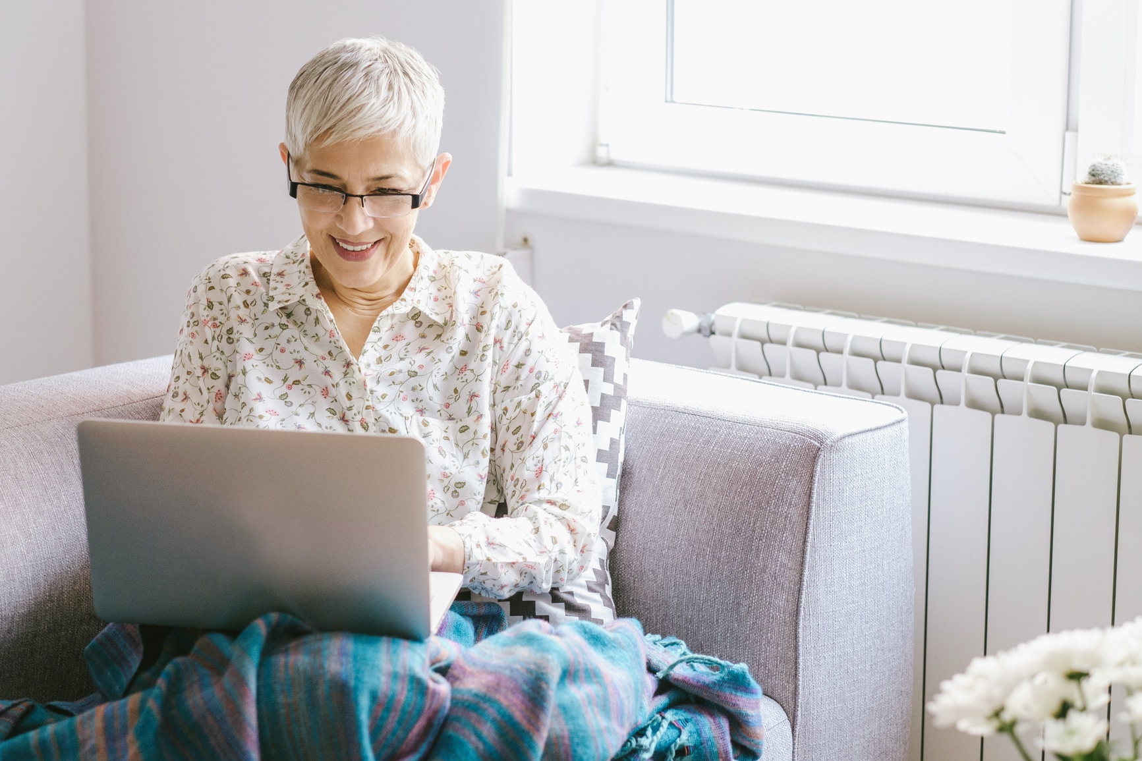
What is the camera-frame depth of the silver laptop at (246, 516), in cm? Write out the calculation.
Edges: (88, 554), (458, 574)
True size across the view ~ 35.5 cm
Size in the image = sqrt((458 - 88)**2 + (574 - 554)**2) = 371 px
Focal length ~ 2700 px
Depth = focal length * true size / size in the image = 2700 * 35.5 / 371 = 258.4 cm
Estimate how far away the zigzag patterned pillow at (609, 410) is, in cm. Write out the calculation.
Edges: (579, 324), (556, 623)
True size across the view ~ 33.9 cm
Size in the image = sqrt((579 - 556)**2 + (623 - 324)**2) = 300 px
Depth = focal length * true size / size in the image = 2700 * 33.9 / 300 = 305.1 cm
